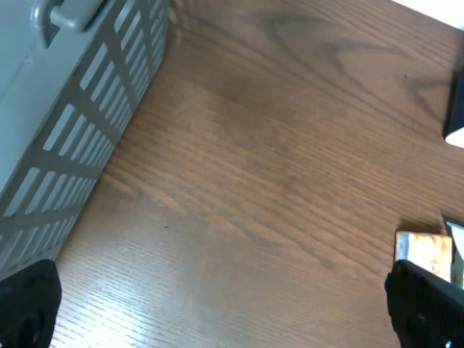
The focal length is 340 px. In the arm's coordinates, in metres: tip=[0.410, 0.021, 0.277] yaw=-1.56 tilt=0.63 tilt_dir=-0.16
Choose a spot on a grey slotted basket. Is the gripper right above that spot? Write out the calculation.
Grey slotted basket: pixel (47, 164)
Going straight down, the gripper lands at: (188, 233)
Error right in the image ≈ -0.081 m
Error up in the image ≈ 0.045 m
Image right, in the arm's axes = (cos(yaw), sin(yaw)) = (cos(-1.56), sin(-1.56)) = (0.011, -1.000)
Image up, in the arm's axes = (-sin(yaw), cos(yaw)) = (1.000, 0.011)
Move = error right × image right + error up × image up = -0.081 × (0.011, -1.000) + 0.045 × (1.000, 0.011) = (0.044, 0.081) m
New position = tip + move = (0.410, 0.021) + (0.044, 0.081) = (0.454, 0.102) m
Distance to move = √(0.044² + 0.081²) = 0.092 m
Lined up (within 0.02 m)? 0.092 ≥ 0.02, so no
